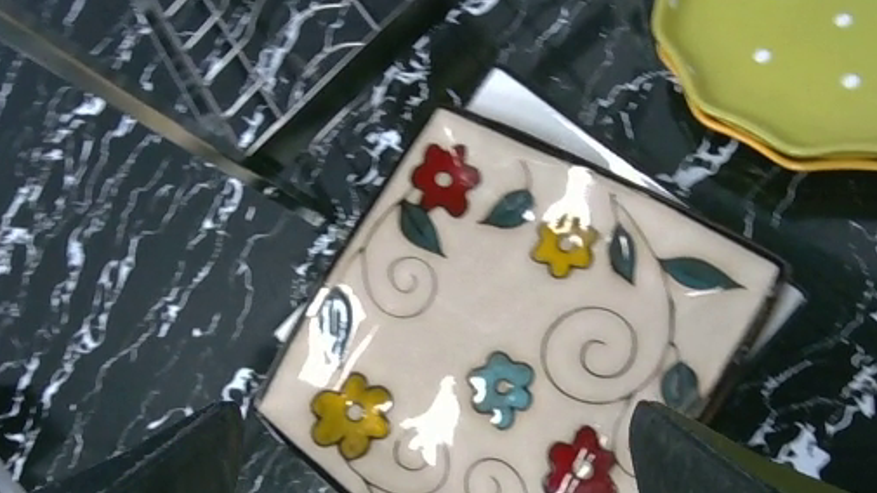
Is a right pan the correct fix for the green plate at (827,28) being off-centre? Answer in JSON. Answer: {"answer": "yes"}
Is the green plate at (827,28) closest to the left or right edge of the photo? Answer in JSON. Answer: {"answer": "right"}
